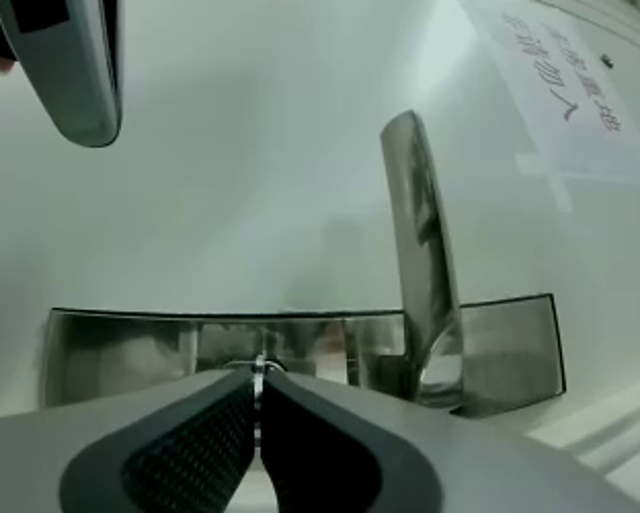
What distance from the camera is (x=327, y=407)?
0.079 metres

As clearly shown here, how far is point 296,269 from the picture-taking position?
18.6 centimetres

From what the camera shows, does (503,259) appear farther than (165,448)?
Yes

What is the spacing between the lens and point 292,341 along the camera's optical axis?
17.1 cm

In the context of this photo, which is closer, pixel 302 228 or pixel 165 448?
pixel 165 448

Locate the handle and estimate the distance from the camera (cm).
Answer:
(415, 237), 13.2 cm

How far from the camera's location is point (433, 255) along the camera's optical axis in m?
0.125

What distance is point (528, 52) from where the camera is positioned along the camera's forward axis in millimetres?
298

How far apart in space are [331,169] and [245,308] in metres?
0.110

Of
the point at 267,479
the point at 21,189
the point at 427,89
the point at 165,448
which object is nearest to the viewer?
the point at 165,448

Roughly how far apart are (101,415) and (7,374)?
0.169 m

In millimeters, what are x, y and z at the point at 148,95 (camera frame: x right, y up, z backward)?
(-137, 129, -205)

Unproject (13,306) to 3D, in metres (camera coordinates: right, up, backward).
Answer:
(-0.198, -0.040, -0.146)

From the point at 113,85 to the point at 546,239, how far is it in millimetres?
298

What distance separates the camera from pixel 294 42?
0.243 meters

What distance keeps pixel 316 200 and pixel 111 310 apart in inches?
5.77

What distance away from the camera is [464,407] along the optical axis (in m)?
0.176

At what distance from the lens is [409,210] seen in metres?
0.137
